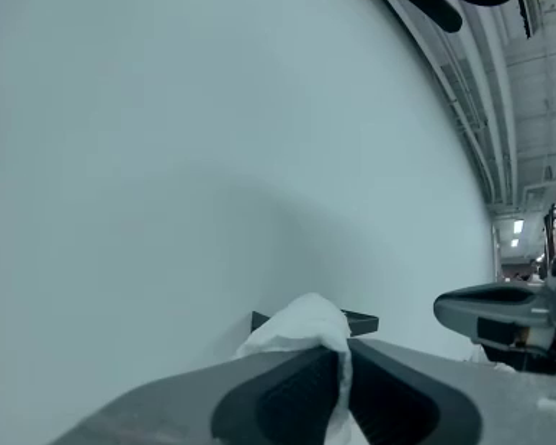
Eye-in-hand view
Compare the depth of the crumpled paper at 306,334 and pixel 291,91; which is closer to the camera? Checking the crumpled paper at 306,334 against pixel 291,91, the one with less depth is the crumpled paper at 306,334.
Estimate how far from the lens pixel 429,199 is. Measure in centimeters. Along the camera's viewing axis, pixel 429,199 is 73.9 centimeters out.
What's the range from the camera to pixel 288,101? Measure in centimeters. Along the camera's viewing axis, pixel 288,101 is 36.0 centimeters out.
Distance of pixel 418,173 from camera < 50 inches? Yes
